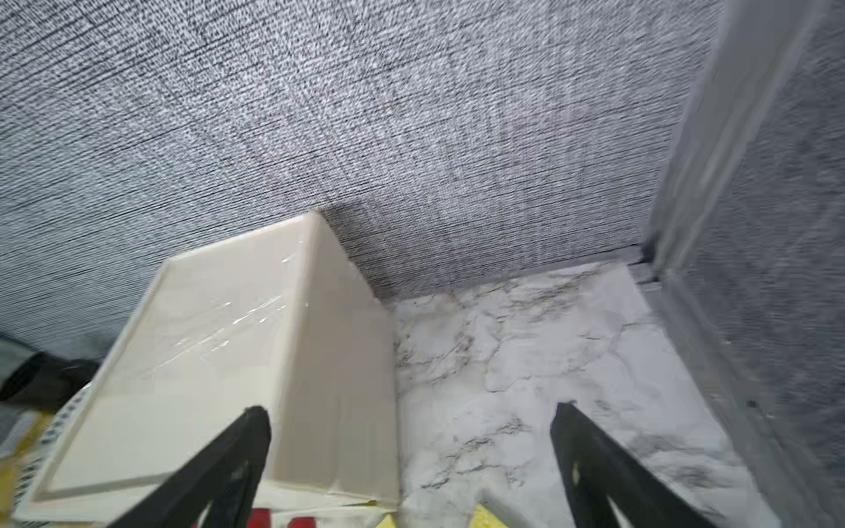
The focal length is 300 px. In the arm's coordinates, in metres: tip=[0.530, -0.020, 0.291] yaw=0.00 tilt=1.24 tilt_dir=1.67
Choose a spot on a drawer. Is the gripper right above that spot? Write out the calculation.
Drawer: at (219, 366)
Where the gripper would land: (492, 515)
Error right in the picture ≈ -0.163 m
Error up in the picture ≈ 0.064 m
Picture right, in the arm's axes = (cos(yaw), sin(yaw)) = (cos(0.00), sin(0.00)) = (1.000, 0.000)
Picture up, in the arm's axes = (-sin(yaw), cos(yaw)) = (0.000, 1.000)
Move = error right × picture right + error up × picture up = -0.163 × (1.000, 0.000) + 0.064 × (0.000, 1.000) = (-0.163, 0.064) m
Goal = tip + move = (0.530, -0.020) + (-0.163, 0.064) = (0.367, 0.044) m
Length of the move = √((-0.163)² + 0.064²) = 0.175 m
Lined up (within 0.02 m)? 0.175 ≥ 0.02, so no
